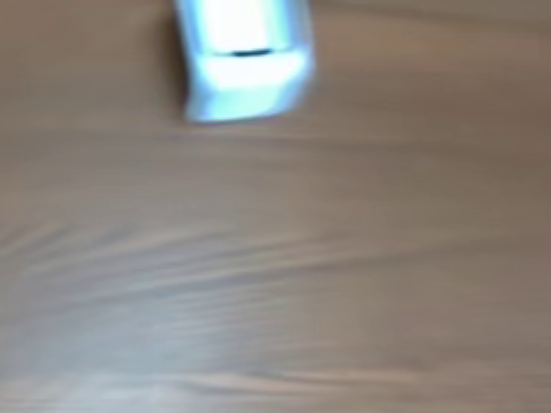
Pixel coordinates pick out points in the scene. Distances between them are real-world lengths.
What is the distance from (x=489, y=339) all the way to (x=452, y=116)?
0.744 ft

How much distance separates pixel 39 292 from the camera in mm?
474

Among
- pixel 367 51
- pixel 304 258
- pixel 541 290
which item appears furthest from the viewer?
pixel 367 51

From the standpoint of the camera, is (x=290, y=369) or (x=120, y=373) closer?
(x=120, y=373)

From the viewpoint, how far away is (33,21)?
22.52 inches

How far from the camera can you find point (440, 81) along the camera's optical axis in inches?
28.27

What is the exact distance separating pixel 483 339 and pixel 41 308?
0.378 meters

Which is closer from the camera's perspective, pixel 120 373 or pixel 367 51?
pixel 120 373

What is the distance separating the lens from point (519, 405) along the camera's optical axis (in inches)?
23.19

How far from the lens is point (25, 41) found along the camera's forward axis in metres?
0.560

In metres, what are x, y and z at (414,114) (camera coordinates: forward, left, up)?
(0.686, -0.131, 0.089)

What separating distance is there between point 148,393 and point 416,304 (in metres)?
0.249

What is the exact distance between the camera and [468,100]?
0.721 metres

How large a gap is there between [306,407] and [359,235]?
0.536ft

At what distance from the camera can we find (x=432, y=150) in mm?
674

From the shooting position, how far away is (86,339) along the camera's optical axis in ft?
1.550

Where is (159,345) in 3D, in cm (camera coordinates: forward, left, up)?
(49.2, 9.0, -10.6)

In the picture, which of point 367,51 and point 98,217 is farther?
point 367,51

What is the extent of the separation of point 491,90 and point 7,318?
54.1cm

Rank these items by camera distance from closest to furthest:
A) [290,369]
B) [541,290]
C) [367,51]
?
[290,369] → [541,290] → [367,51]

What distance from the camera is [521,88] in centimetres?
75.7

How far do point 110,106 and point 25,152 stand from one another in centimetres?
8.8

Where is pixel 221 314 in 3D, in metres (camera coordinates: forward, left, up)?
(0.522, 0.044, -0.087)
